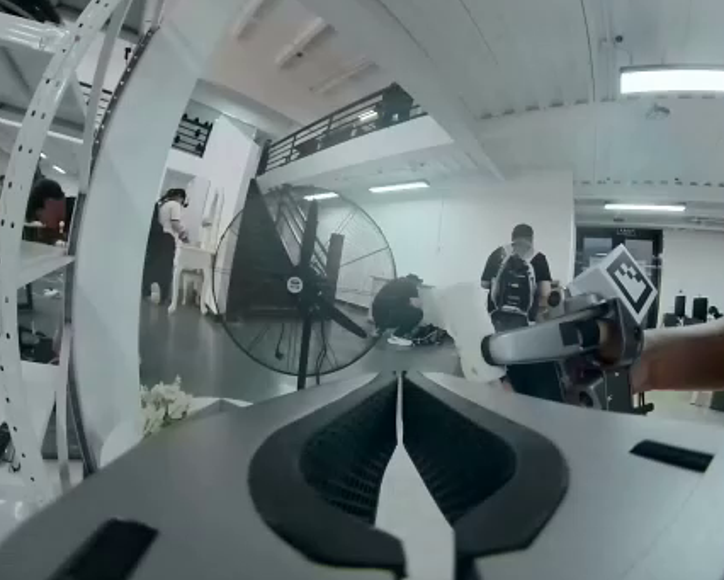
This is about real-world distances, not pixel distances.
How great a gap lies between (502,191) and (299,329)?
129.97 inches

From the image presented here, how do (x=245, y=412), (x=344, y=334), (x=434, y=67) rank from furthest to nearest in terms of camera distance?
1. (x=434, y=67)
2. (x=344, y=334)
3. (x=245, y=412)

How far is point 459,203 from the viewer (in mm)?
3465

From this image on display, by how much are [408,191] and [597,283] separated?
414.6cm

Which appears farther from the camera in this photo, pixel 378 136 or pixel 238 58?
pixel 238 58

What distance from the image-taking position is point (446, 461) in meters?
0.081

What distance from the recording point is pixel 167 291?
8.929 feet

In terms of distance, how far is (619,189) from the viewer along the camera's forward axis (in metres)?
2.489

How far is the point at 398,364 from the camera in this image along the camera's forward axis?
2640 mm

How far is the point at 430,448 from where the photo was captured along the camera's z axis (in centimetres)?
9.0

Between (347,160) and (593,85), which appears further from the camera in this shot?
(347,160)

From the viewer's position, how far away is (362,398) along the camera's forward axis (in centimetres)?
8.9

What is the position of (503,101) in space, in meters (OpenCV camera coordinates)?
(1.300, -1.726, 1.740)

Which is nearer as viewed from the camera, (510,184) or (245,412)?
(245,412)

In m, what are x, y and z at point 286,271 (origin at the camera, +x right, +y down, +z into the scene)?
(-0.308, -0.071, 1.038)

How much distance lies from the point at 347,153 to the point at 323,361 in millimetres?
3426

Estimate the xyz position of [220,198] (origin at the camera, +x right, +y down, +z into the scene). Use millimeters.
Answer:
(-1859, -1112, 3002)

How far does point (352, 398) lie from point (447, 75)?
2487mm

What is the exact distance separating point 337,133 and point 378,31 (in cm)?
319.2

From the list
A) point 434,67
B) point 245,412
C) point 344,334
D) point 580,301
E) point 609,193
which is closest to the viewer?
point 245,412

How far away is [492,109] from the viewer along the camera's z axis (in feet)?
6.256

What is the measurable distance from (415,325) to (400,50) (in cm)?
290.2

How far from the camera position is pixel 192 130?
480.9 centimetres
